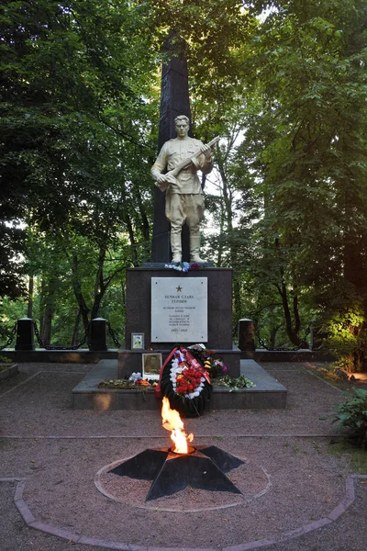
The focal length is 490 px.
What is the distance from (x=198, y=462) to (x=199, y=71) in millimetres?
12769

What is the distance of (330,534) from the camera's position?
3.62m

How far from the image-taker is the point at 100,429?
6523 millimetres

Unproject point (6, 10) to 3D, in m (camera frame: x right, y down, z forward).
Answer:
(-3.20, -4.80, 8.83)

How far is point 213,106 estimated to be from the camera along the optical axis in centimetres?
1723

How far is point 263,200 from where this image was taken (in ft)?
65.0

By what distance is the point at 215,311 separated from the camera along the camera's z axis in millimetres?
8617

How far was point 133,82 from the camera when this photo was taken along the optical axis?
56.7 ft

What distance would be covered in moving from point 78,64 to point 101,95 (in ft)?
3.98

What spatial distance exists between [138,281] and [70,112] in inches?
162

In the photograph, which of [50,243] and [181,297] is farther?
[50,243]

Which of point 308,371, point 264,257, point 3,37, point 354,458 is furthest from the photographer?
point 264,257

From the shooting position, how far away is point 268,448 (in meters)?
5.74

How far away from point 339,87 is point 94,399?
301 inches

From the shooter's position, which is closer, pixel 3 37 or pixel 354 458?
pixel 354 458

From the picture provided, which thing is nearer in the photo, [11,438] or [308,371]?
[11,438]

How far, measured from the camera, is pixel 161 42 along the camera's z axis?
1352 centimetres

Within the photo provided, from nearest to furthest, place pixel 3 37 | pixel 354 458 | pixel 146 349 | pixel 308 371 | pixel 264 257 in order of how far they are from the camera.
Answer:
pixel 354 458 → pixel 146 349 → pixel 3 37 → pixel 308 371 → pixel 264 257

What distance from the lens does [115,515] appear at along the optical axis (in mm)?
3875

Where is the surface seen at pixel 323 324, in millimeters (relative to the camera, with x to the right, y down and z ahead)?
(3187, 1118, 11086)

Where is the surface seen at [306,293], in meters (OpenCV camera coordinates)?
(3.04, 0.44, 12.00)

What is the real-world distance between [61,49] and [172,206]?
3.80 meters

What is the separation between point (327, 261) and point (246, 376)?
163 inches
